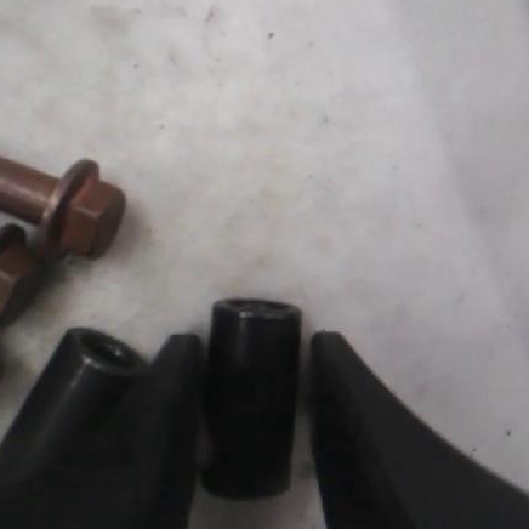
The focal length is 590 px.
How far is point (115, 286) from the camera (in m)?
0.122
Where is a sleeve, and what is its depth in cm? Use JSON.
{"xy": [252, 414], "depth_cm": 10.9}
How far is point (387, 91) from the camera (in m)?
0.126
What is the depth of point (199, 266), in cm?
12.3
